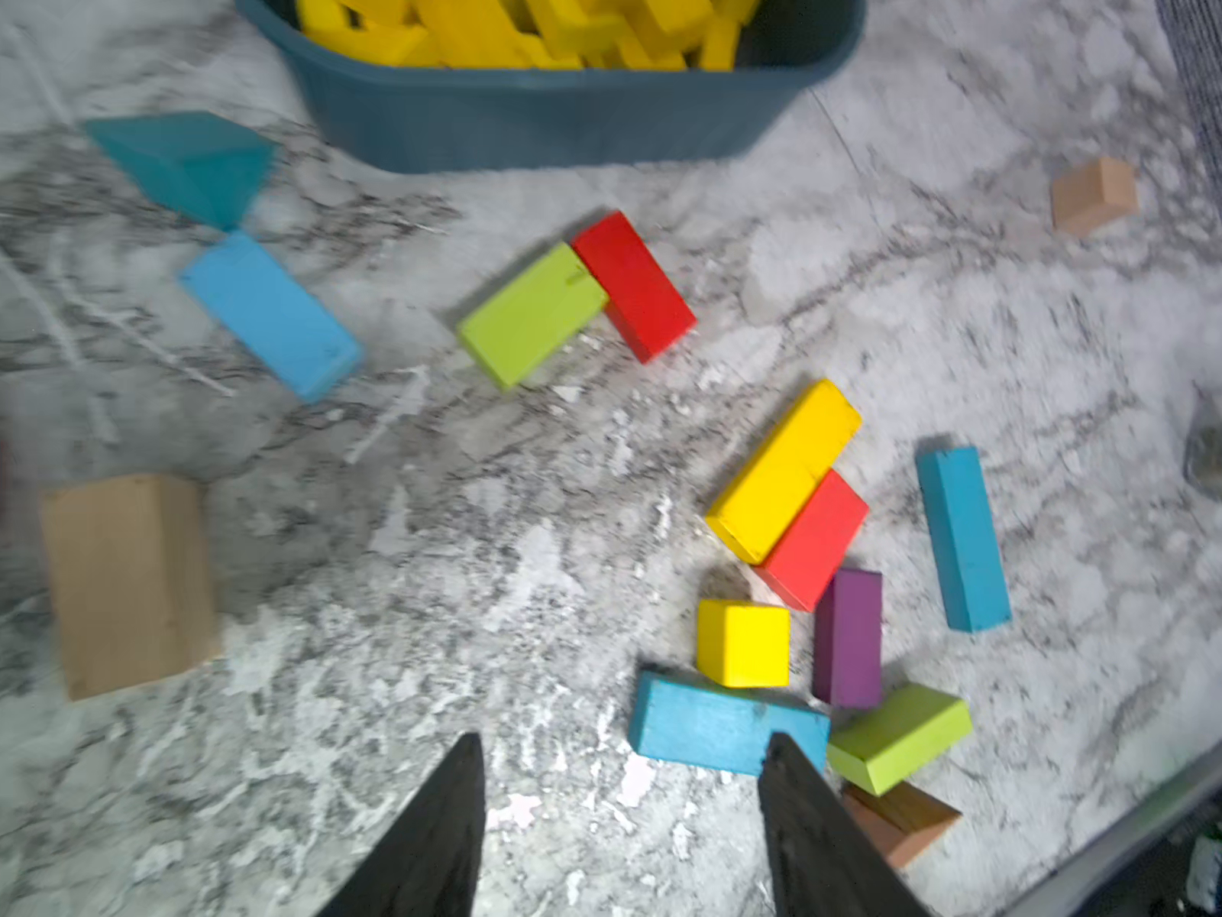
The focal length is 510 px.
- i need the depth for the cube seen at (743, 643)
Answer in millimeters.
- Roughly 204 mm from the viewpoint.
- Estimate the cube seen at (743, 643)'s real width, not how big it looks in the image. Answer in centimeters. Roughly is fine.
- Roughly 4 cm.
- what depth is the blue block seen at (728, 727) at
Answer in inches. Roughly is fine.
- I'd say 8 in.
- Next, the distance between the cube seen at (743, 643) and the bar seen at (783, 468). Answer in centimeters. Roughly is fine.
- Roughly 8 cm in a straight line.
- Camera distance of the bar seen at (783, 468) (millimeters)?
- It's about 233 mm away.
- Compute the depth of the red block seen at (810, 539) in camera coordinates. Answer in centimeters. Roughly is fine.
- Somewhere near 23 cm.
